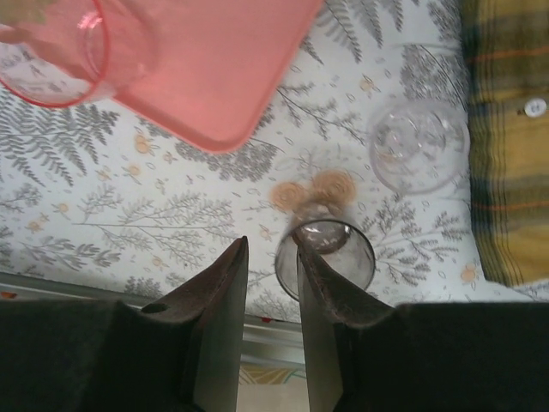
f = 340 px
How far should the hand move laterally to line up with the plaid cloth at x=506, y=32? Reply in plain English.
Close to 15.9 centimetres to the right.
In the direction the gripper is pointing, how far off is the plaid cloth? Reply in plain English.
15.8 centimetres along the approach axis.
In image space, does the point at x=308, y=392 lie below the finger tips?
Yes.
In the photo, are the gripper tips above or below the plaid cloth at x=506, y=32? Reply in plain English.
The gripper tips appear below the plaid cloth at x=506, y=32 in the photo.
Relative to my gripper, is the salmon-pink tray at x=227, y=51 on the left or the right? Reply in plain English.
The salmon-pink tray? left.
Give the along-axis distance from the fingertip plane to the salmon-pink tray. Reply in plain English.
Close to 18.9 centimetres.
